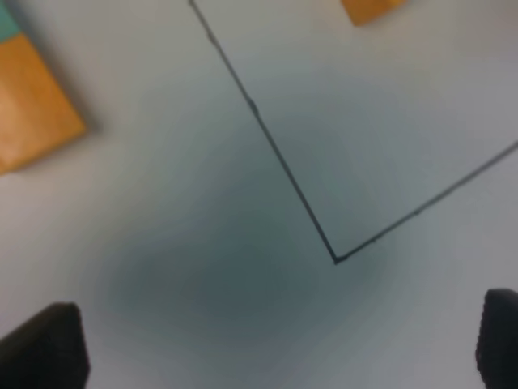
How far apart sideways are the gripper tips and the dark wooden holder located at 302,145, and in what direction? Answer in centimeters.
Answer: no dark wooden holder in view
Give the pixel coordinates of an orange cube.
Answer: 31,101
